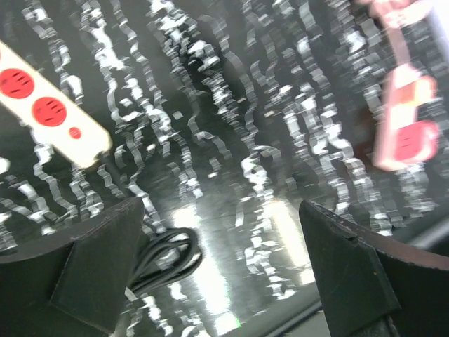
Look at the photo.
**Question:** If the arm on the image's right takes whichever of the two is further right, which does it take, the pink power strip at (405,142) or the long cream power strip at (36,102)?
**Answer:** The pink power strip.

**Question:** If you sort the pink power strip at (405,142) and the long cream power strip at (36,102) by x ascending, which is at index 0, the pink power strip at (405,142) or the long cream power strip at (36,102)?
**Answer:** The long cream power strip.

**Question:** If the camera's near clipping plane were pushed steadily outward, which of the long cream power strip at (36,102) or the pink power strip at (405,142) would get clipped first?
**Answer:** The long cream power strip.

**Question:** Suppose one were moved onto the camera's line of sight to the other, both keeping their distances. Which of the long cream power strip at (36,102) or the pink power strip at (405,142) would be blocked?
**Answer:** The pink power strip.

